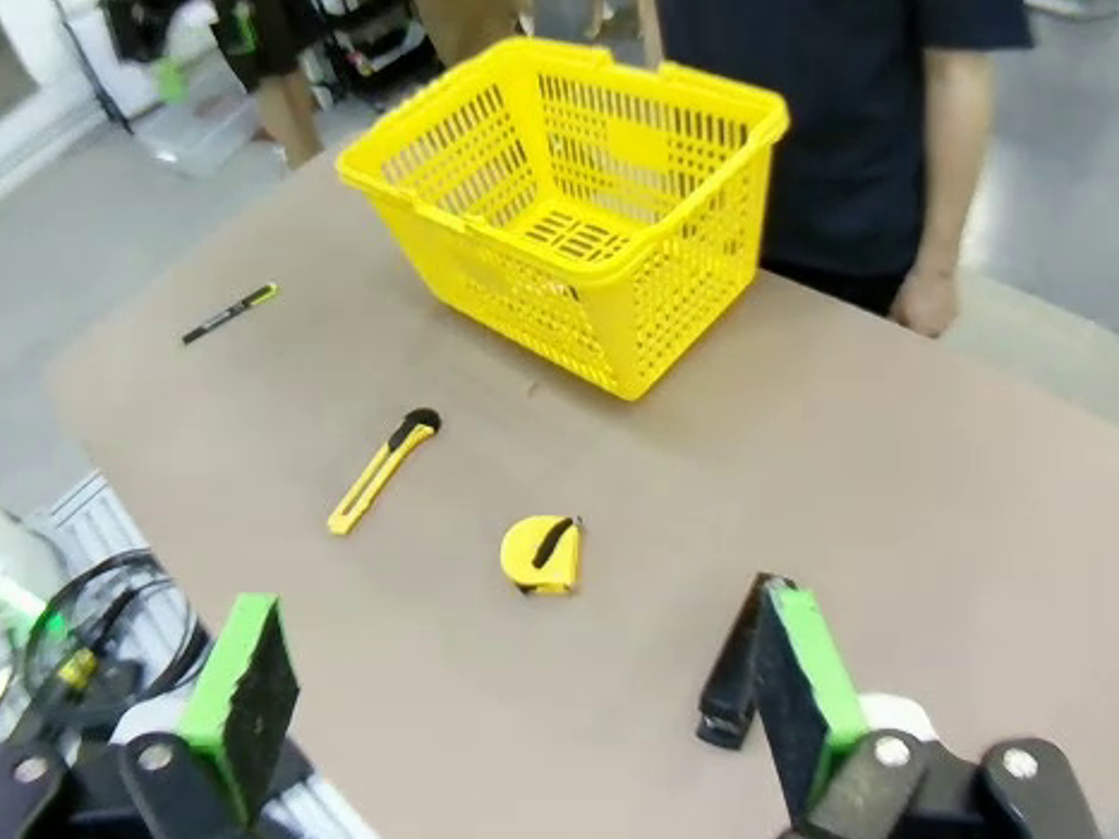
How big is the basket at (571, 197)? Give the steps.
Real span: about 37.5 cm
Edges: (409, 101), (754, 274)
Apparent span = sqrt((754 - 409)^2 + (274 - 101)^2) = 386 px
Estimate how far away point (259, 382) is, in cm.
90.2
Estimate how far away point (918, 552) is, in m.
0.579
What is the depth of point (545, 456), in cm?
73.5
